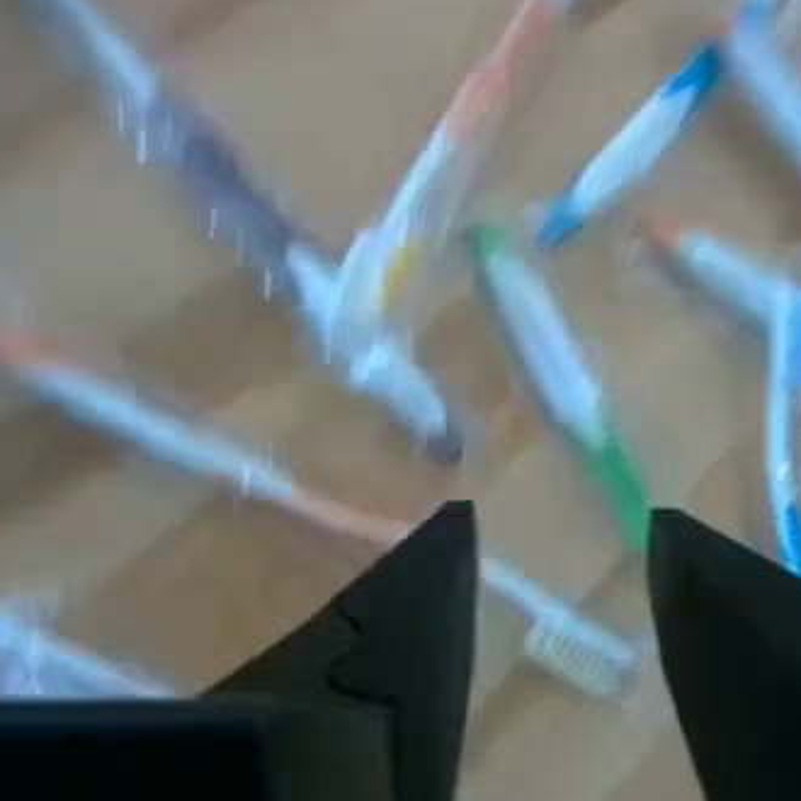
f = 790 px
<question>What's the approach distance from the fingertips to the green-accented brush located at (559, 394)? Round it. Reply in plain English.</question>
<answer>In the pointing direction, the distance still to close between the jaws and the green-accented brush located at (559, 394) is 12 centimeters.</answer>
